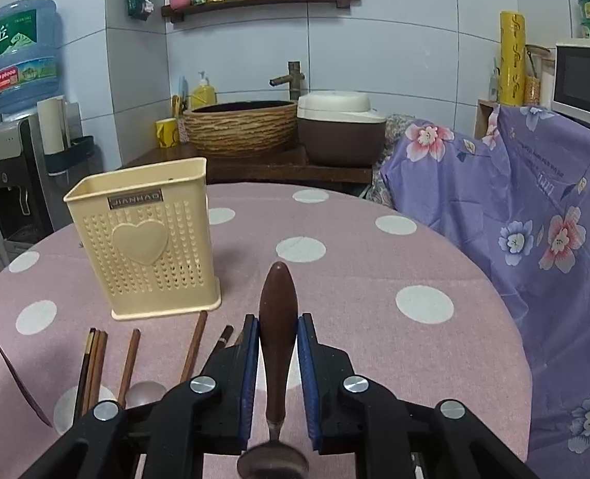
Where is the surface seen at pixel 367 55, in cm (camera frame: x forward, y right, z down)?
(104.7, 28.5, -70.3)

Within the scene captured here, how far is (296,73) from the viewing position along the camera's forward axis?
1040mm

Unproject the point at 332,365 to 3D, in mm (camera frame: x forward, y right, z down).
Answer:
(92, 12, 38)

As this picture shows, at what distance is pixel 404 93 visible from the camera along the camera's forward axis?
43.44 inches

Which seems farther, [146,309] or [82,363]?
[146,309]

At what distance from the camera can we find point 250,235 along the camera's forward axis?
0.494 metres

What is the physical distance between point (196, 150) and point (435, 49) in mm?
992

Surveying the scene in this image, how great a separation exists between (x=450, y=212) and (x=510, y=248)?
0.234m

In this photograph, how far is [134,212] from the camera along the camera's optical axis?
266 millimetres

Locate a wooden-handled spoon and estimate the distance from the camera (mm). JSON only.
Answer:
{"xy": [277, 339], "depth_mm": 121}

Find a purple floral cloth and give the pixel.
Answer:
(561, 246)

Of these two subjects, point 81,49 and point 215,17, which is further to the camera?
point 215,17

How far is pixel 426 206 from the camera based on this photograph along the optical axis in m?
0.743

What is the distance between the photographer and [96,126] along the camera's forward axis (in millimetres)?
880

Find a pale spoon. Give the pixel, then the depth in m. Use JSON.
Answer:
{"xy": [145, 393], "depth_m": 0.239}

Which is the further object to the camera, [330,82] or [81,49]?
[330,82]

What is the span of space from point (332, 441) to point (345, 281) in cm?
32.7

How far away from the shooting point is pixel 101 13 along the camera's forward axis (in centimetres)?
68.0

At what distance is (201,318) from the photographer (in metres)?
0.327

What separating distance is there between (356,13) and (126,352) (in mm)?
1261
